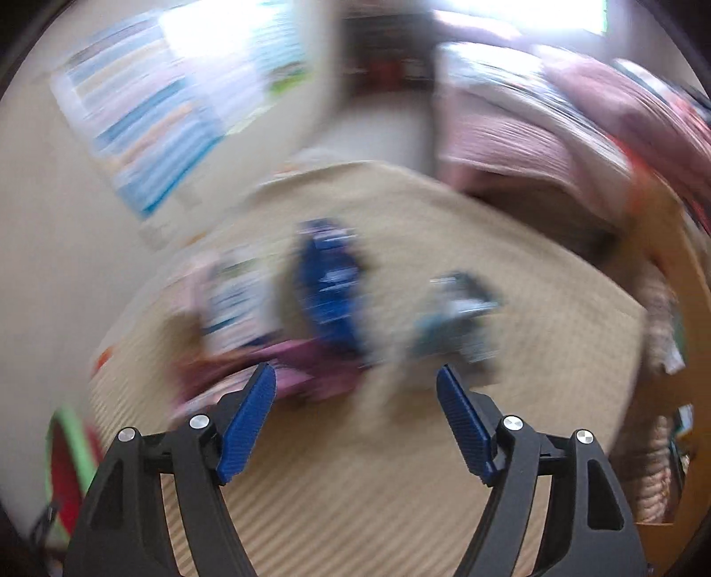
striped mat pixel	(356, 489)
pixel of the blue packet	(332, 285)
nearest to cam (point (496, 436)|point (510, 309))	Point (496, 436)
